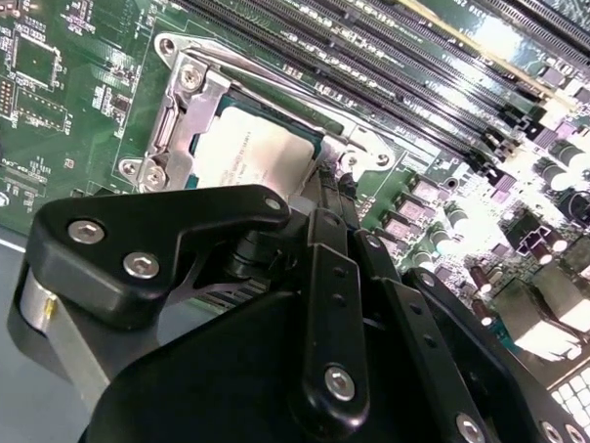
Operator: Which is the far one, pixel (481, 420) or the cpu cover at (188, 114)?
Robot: the cpu cover at (188, 114)
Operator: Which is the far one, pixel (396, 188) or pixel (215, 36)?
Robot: pixel (396, 188)
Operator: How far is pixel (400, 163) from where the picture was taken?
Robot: 0.160 m
